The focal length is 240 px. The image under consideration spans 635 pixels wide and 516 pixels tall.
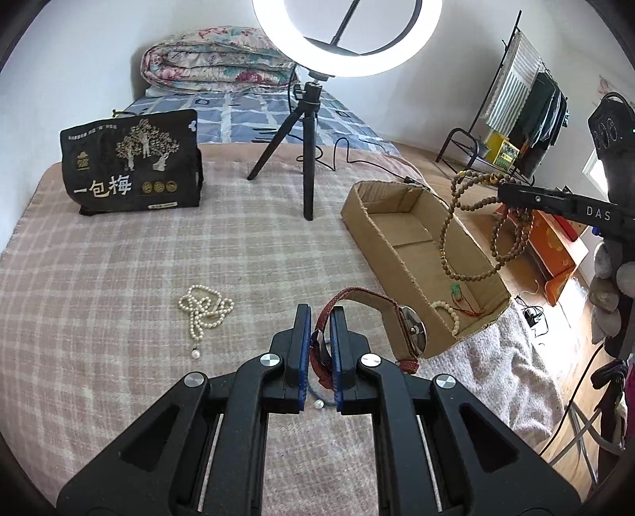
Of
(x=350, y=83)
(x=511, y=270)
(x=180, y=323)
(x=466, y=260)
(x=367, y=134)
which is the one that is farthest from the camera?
(x=350, y=83)

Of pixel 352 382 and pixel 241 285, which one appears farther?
pixel 241 285

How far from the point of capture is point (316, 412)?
0.626 ft

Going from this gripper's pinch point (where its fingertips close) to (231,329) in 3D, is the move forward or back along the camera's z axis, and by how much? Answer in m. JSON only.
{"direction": "forward", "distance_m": 0.096}

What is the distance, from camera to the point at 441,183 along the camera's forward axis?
1.511 m

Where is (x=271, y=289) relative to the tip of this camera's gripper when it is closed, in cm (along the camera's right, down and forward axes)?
(-5.3, 0.9, 14.2)

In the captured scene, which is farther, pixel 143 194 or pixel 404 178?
pixel 404 178

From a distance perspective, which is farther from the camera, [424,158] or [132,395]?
[424,158]

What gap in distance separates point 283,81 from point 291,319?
1061mm

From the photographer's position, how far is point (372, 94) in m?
1.490

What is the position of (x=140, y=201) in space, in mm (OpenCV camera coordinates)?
(-257, -70, 282)

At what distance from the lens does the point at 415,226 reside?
1.374ft

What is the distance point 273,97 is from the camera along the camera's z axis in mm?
892

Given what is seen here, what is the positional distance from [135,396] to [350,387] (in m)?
0.217

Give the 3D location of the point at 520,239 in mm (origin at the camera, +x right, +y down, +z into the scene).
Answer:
(184, -10, 166)

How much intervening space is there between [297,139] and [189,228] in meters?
0.428

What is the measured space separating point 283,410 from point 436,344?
0.219 m

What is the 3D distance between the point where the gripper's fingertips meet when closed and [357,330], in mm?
147

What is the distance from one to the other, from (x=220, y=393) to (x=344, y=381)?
0.134ft

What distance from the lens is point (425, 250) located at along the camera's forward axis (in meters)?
0.380

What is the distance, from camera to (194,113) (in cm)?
23.9

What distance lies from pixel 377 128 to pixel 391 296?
1801mm

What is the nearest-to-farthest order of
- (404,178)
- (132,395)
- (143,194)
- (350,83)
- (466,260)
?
(132,395), (143,194), (466,260), (404,178), (350,83)

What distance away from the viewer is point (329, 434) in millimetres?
178

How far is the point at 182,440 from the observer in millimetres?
40

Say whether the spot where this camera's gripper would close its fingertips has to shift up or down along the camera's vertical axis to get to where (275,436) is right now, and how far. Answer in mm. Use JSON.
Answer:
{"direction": "down", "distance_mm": 128}

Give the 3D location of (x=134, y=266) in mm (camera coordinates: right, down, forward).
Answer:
(-222, 20, 235)
